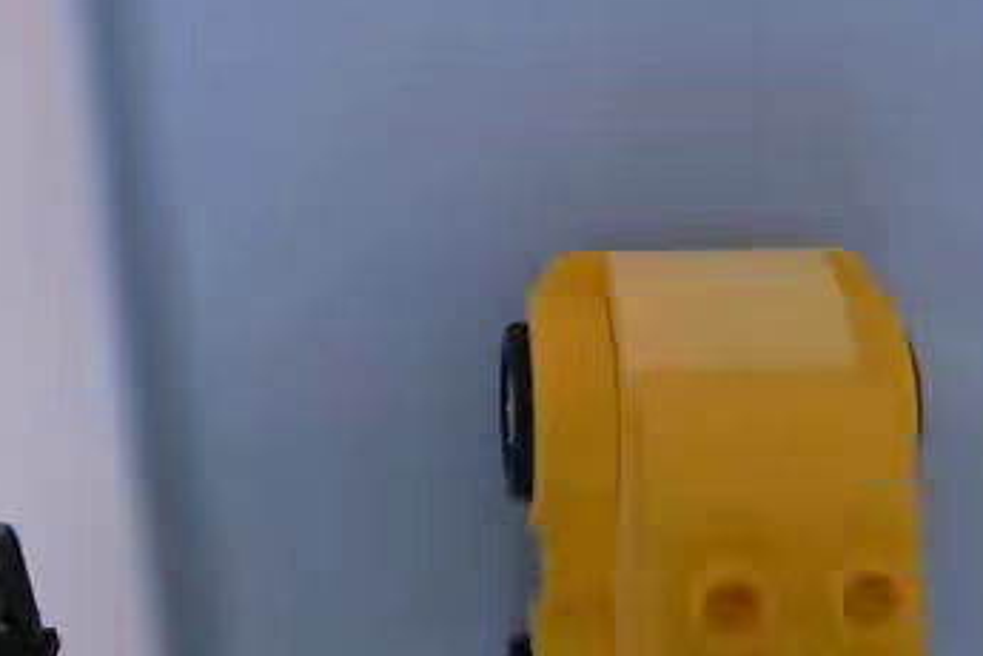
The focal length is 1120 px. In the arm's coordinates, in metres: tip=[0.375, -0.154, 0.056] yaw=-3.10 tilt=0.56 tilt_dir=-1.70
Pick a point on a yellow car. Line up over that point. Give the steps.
Yellow car: pixel (759, 446)
Where the gripper would land: (544, 487)
Error right in the picture ~ 0.024 m
Error up in the picture ~ 0.006 m
Picture right, in the arm's axes = (cos(yaw), sin(yaw)) = (cos(-3.10), sin(-3.10)) = (-0.999, -0.042)
Picture up, in the arm's axes = (-sin(yaw), cos(yaw)) = (0.042, -0.999)
Move = error right * picture right + error up * picture up = 0.024 * (-0.999, -0.042) + 0.006 * (0.042, -0.999) = (-0.024, -0.007) m
New position = tip + move = (0.375, -0.154) + (-0.024, -0.007) = (0.351, -0.161) m
Distance to move = sqrt((-0.024)**2 + (-0.007)**2) = 0.025 m
Lined up before moving (within 0.02 m)? 0.025 >= 0.02, so no
